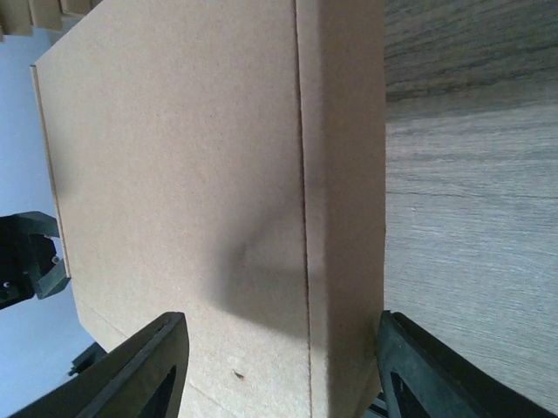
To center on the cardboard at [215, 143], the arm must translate left.
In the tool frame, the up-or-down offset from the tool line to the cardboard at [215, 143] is 2 inches up.
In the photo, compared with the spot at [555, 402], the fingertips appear higher.
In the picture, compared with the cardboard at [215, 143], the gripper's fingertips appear lower.
